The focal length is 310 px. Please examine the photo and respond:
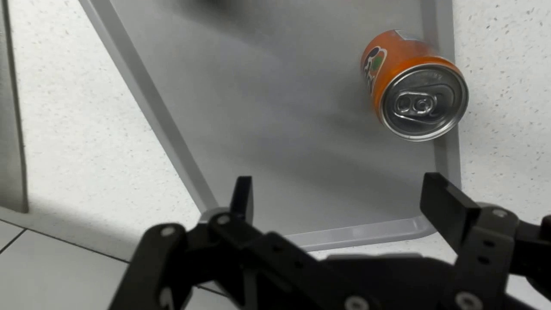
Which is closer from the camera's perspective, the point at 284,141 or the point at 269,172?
the point at 284,141

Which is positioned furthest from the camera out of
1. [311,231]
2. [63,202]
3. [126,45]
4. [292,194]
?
[63,202]

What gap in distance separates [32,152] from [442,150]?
50.0 cm

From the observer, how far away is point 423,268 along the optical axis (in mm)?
90

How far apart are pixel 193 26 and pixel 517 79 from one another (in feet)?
0.993

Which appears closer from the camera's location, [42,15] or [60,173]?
[42,15]

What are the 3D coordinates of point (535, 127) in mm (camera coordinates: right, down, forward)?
(252, -23, 309)

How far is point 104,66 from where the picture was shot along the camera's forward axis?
1.096 feet

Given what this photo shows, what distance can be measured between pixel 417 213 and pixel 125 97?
36.7 centimetres

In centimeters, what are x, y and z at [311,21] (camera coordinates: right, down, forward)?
(2.9, -11.6, 28.1)

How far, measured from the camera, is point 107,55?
0.327m

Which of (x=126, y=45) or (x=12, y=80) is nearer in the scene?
(x=126, y=45)

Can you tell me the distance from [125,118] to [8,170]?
0.701 feet

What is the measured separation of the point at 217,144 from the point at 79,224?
283mm

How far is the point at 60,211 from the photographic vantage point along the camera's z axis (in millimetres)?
465

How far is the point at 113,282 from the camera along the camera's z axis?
471 millimetres

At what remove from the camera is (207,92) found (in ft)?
1.086

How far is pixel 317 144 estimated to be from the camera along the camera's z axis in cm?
34.7

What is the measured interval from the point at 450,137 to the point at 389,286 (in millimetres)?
275

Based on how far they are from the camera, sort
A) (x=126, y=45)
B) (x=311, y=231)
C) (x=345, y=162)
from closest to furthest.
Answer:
(x=126, y=45)
(x=345, y=162)
(x=311, y=231)

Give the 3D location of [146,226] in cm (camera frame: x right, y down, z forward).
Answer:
(-19.3, 11.0, 45.8)

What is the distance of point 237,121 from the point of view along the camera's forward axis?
0.344 m

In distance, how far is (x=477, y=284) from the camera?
0.243ft
